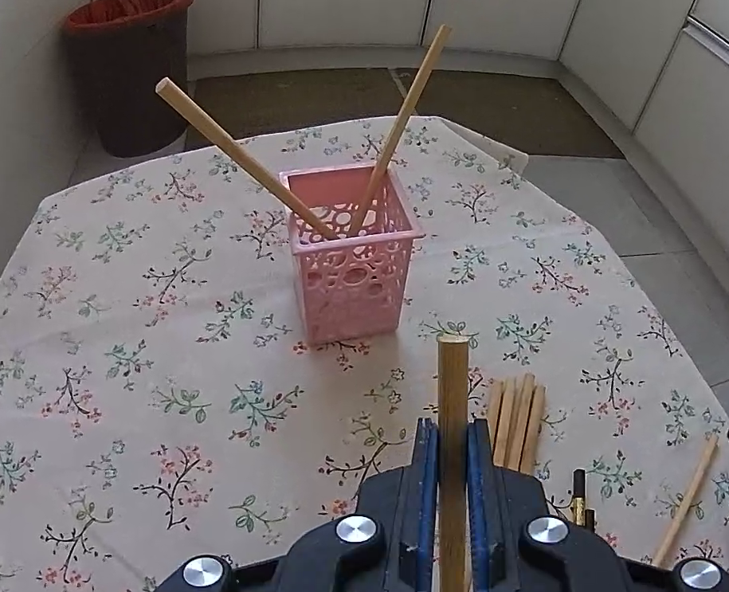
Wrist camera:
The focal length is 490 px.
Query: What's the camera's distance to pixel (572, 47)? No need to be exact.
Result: 1.13 m
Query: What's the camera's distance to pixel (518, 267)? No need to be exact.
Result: 0.42 m
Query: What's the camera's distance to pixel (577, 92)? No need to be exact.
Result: 1.19 m
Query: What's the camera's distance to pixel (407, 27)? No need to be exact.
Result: 1.09 m
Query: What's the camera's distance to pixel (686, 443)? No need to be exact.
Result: 0.31 m
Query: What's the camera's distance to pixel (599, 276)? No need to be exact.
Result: 0.42 m
